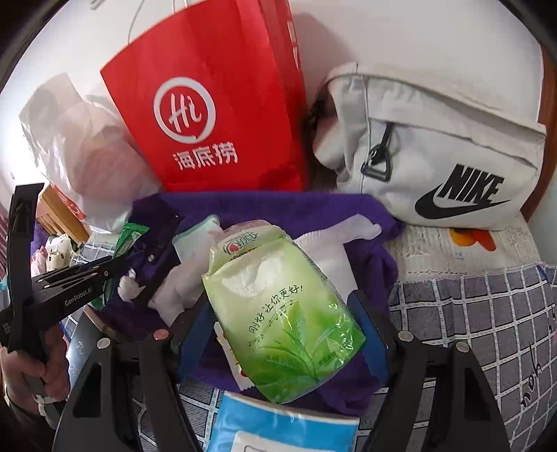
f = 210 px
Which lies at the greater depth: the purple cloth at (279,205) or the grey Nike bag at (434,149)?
the purple cloth

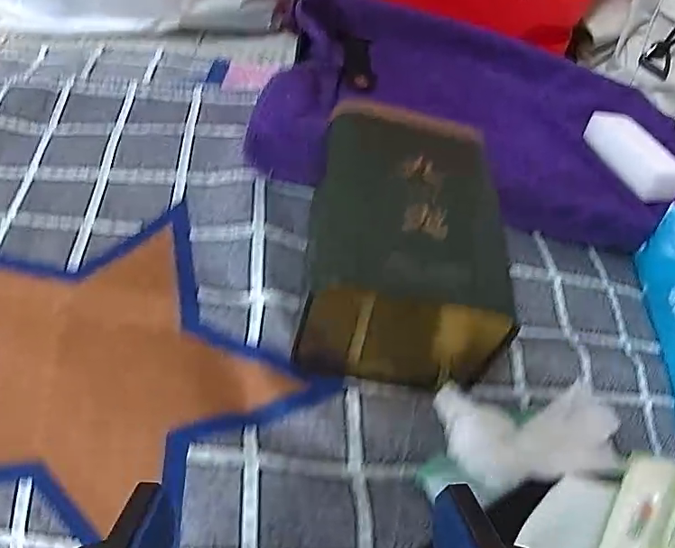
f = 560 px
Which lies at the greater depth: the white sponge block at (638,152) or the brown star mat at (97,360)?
the white sponge block

